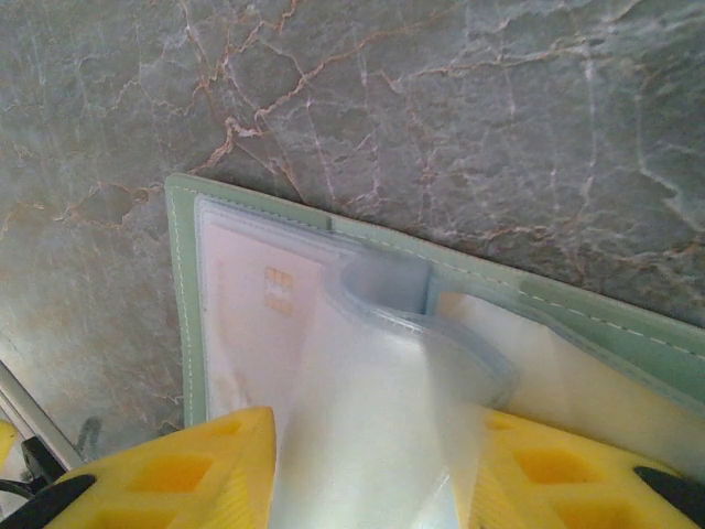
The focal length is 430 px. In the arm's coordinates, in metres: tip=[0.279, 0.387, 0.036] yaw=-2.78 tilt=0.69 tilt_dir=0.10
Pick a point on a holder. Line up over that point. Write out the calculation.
Holder: pixel (182, 287)
Where the gripper would land: (374, 410)
Error right in the picture: about -0.074 m
Error up in the picture: about 0.013 m
Picture right, in the arm's axes = (cos(yaw), sin(yaw)) = (cos(-2.78), sin(-2.78)) = (-0.935, -0.354)
Picture up, in the arm's axes = (-sin(yaw), cos(yaw)) = (0.354, -0.935)
Move = error right * picture right + error up * picture up = -0.074 * (-0.935, -0.354) + 0.013 * (0.354, -0.935) = (0.074, 0.014) m
Goal = tip + move = (0.279, 0.387) + (0.074, 0.014) = (0.353, 0.401) m
Distance to move = sqrt(0.074^2 + 0.014^2) = 0.075 m
Lined up already (within 0.02 m)? 0.075 >= 0.02, so no
